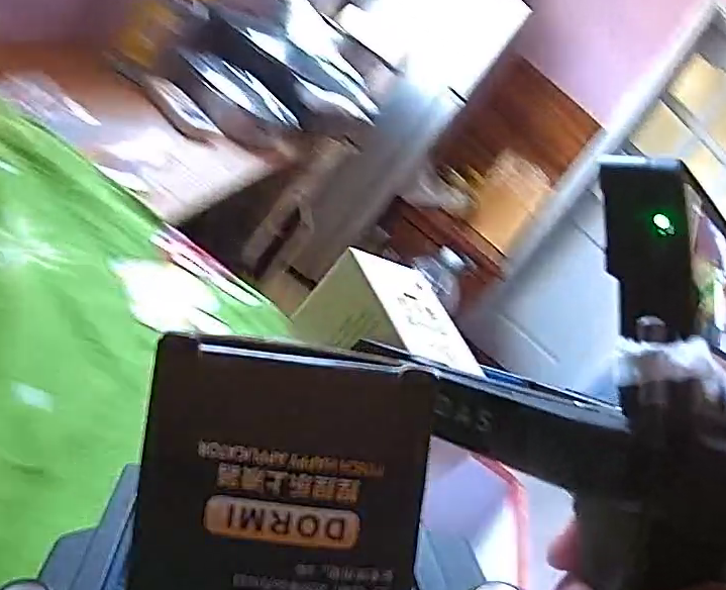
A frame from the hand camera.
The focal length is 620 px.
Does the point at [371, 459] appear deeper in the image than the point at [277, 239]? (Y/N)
N
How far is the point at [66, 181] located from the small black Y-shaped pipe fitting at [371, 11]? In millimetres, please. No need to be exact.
No small black Y-shaped pipe fitting in view
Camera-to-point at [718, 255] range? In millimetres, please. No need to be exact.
188 millimetres
